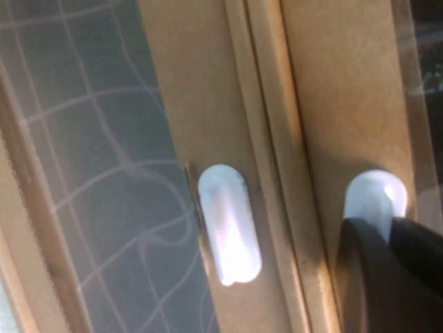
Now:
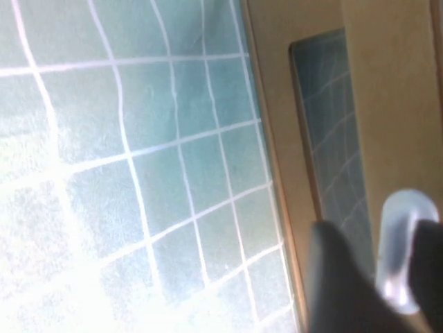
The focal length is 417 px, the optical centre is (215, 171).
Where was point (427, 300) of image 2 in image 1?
on the gripper
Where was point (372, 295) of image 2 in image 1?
on the gripper
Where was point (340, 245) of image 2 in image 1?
on the gripper
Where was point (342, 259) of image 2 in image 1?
on the gripper
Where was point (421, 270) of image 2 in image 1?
on the gripper
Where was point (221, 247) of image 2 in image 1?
out of view
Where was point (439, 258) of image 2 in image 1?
on the gripper
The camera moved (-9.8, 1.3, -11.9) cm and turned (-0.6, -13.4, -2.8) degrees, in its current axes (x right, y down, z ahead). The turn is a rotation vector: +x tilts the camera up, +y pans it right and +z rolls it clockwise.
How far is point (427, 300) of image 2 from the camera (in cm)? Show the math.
Same point in image 1: it moves with the camera, so can't triangulate
Depth by eye ≈ 10.9 cm
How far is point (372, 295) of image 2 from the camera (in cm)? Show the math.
Same point in image 1: it moves with the camera, so can't triangulate
Depth by eye ≈ 7.0 cm
